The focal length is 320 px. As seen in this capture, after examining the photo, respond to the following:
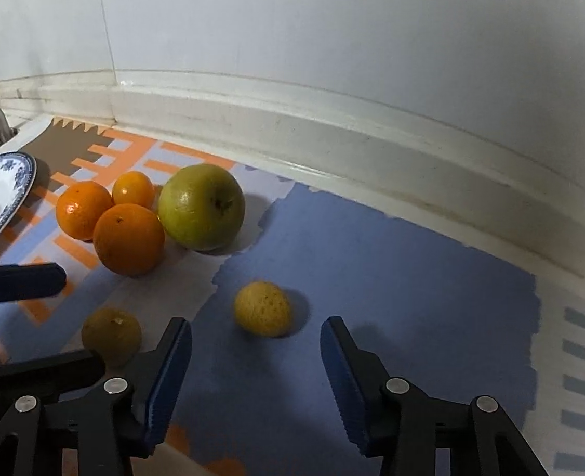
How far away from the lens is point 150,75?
0.885 ft

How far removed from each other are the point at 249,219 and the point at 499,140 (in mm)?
182

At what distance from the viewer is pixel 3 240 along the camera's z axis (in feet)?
0.57

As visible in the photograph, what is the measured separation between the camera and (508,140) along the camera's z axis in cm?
17.8

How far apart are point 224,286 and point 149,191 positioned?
0.08m

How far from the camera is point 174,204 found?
6.17 inches

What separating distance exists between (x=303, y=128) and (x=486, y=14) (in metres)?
0.16

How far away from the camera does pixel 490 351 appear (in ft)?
0.47

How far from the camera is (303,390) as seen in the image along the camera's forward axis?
0.13 meters

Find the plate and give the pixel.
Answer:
(11, 192)

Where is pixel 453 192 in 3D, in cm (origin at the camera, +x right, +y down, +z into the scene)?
(11.6, -3.2, 20.8)

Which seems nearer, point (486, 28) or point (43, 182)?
point (486, 28)

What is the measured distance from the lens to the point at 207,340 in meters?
0.14

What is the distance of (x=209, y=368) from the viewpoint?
135mm

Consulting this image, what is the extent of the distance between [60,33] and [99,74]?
10.1 centimetres

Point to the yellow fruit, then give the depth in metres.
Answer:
(263, 308), 0.136 metres

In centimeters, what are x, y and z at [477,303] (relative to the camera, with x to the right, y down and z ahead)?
(11.1, 3.8, 16.5)

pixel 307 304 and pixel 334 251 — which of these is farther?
pixel 334 251

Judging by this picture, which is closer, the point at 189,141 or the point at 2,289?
the point at 2,289
